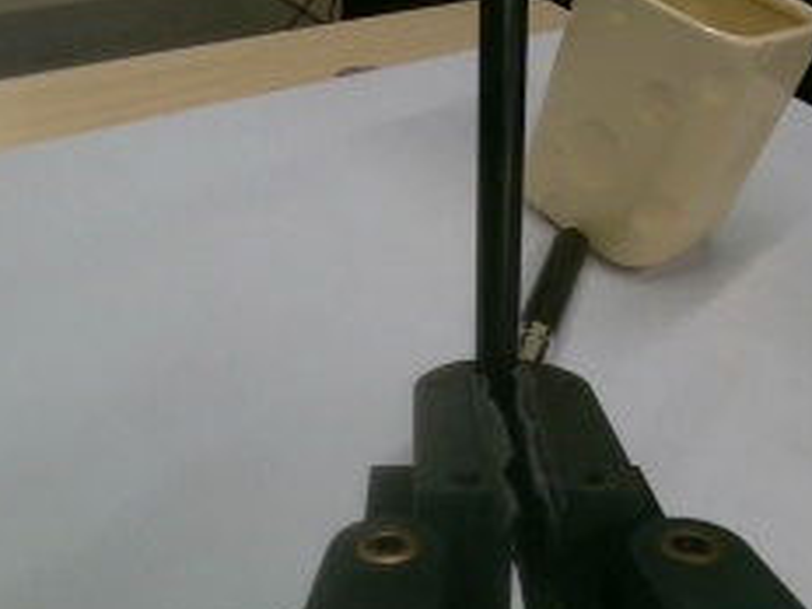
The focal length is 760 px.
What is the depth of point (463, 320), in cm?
30.0
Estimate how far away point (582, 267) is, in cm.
33.9
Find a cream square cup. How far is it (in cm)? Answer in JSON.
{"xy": [687, 47], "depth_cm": 27.1}
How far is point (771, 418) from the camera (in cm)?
29.3
